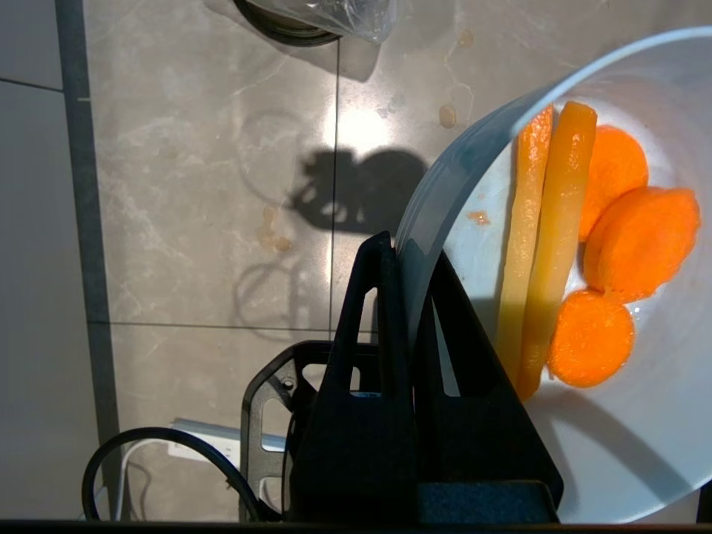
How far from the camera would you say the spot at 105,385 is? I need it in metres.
0.832 m
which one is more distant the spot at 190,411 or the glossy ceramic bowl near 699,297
the spot at 190,411
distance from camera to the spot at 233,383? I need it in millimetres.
836 mm
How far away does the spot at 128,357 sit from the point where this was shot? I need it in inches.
32.3 in
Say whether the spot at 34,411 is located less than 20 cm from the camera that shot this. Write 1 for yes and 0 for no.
0
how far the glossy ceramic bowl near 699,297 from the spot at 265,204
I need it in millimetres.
655 mm
